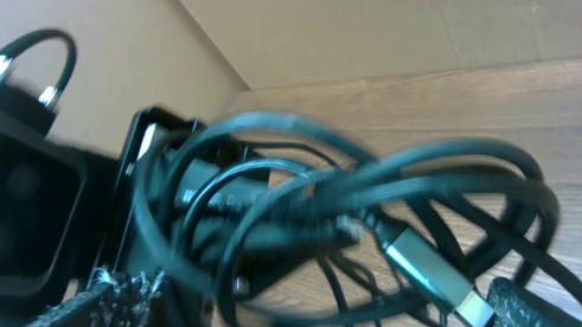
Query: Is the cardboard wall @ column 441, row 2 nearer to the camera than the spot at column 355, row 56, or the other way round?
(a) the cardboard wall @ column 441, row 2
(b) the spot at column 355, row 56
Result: a
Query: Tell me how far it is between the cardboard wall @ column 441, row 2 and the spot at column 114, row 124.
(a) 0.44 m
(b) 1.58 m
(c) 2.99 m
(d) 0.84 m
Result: d
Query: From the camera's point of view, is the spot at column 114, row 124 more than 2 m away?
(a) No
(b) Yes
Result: a
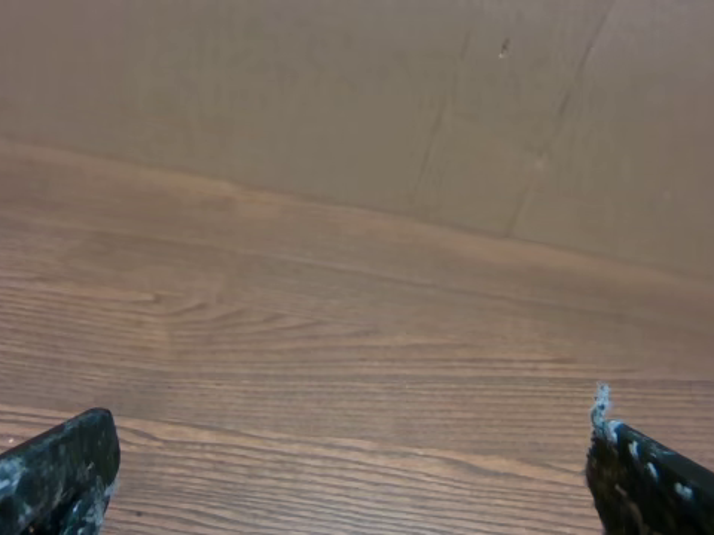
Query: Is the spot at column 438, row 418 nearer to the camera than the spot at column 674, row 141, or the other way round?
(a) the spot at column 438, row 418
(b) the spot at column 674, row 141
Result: a
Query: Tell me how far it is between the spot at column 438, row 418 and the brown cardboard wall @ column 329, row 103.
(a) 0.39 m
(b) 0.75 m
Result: a
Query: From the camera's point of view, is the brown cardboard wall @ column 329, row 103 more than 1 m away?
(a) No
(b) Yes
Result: a
